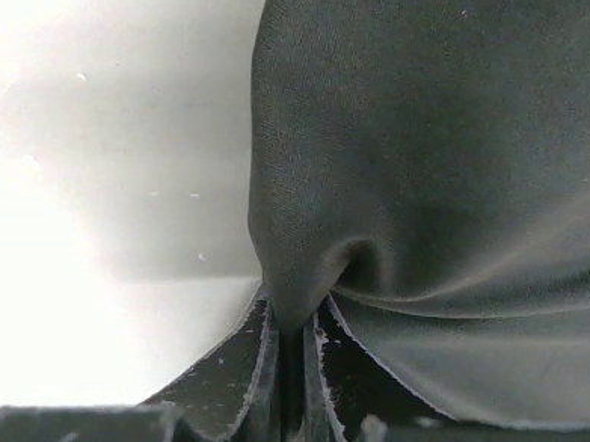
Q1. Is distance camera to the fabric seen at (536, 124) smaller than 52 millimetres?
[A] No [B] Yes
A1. A

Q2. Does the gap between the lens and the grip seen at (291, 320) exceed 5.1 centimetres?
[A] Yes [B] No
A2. A

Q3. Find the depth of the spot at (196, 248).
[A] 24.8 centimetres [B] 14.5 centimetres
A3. B

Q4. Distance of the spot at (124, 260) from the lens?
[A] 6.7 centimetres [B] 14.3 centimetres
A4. B

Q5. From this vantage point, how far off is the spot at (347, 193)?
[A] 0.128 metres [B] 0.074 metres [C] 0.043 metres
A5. A

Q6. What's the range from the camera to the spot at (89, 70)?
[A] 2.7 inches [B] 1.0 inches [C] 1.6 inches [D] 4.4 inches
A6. D

